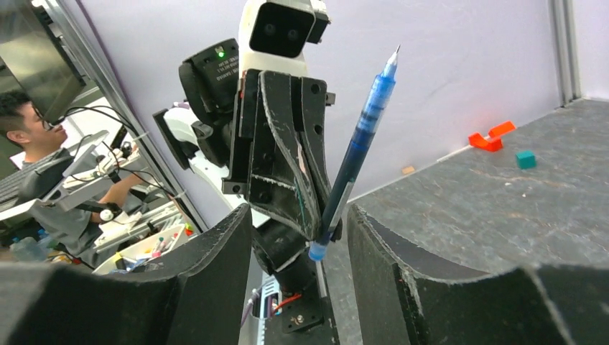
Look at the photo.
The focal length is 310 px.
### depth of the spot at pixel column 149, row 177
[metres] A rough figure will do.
0.77 metres

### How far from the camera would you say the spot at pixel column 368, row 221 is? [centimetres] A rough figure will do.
12 centimetres

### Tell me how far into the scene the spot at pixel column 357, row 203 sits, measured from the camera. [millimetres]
749 millimetres

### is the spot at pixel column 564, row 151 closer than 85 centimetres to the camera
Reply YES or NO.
YES

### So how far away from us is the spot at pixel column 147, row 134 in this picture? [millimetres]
736 millimetres

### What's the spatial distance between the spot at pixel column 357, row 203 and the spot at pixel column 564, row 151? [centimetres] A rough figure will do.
42 centimetres

